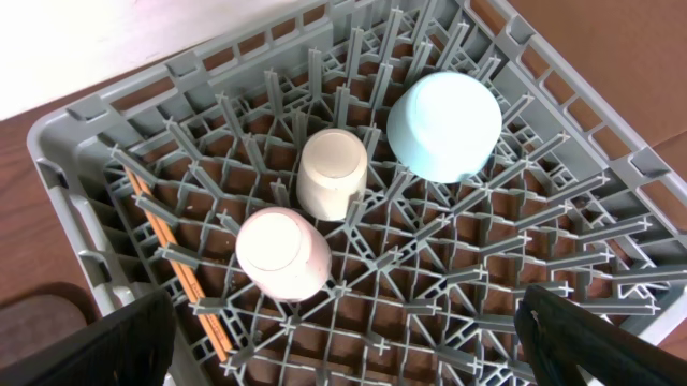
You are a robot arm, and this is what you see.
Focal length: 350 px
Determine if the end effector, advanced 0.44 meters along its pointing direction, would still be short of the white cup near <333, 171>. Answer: No
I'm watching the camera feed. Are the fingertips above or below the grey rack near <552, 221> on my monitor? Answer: The fingertips appear below the grey rack near <552, 221> in the camera image.
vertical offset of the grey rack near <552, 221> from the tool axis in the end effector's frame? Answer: The gripper should go 0.122 meters down.
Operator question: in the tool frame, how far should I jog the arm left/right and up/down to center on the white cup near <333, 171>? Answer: The gripper should go 0.008 meters left and 0.037 meters down.
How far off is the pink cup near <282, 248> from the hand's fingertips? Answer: roughly 0.163 meters
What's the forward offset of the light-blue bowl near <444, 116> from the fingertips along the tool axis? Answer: Around 0.265 meters to go.
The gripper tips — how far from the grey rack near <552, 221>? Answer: approx 0.381 meters
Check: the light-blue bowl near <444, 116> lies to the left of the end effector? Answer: No
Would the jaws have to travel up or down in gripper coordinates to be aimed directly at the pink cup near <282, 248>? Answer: For pointing at the pink cup near <282, 248>, the required vertical shift in the gripper frame is down.
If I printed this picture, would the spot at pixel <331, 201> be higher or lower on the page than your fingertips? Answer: The spot at pixel <331, 201> is higher in the picture.
